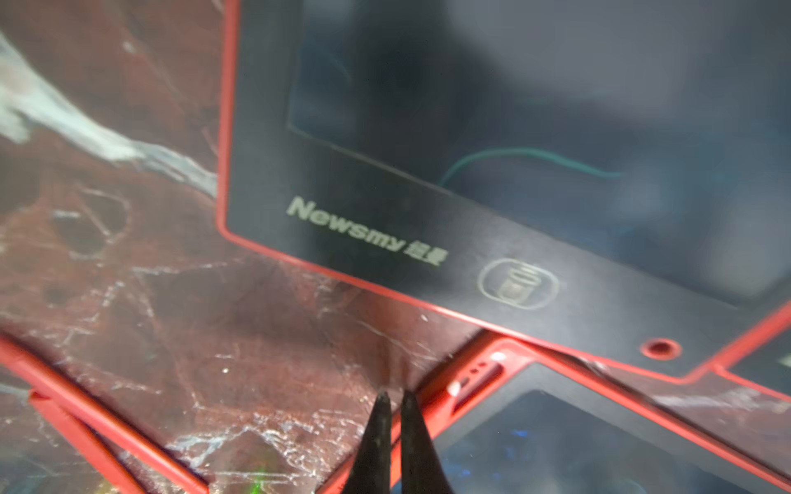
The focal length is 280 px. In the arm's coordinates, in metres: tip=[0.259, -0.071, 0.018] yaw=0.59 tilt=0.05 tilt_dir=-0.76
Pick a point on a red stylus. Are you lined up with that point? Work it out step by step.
Red stylus: pixel (67, 400)
Where the gripper would land: (394, 390)
Offset right in the picture ≈ -0.119 m
Offset up in the picture ≈ -0.003 m
Picture right, in the arm's axes = (cos(yaw), sin(yaw)) = (cos(0.59), sin(0.59)) = (0.831, 0.556)
Picture up, in the arm's axes = (-sin(yaw), cos(yaw)) = (-0.556, 0.831)
Move = offset right × picture right + offset up × picture up = -0.119 × (0.831, 0.556) + (-0.003) × (-0.556, 0.831) = (-0.097, -0.069) m
Target = tip + move = (0.259, -0.071) + (-0.097, -0.069) = (0.162, -0.140) m
Distance to move = √((-0.097)² + (-0.069)²) = 0.119 m
Lined up (within 0.02 m)? 0.119 ≥ 0.02, so no
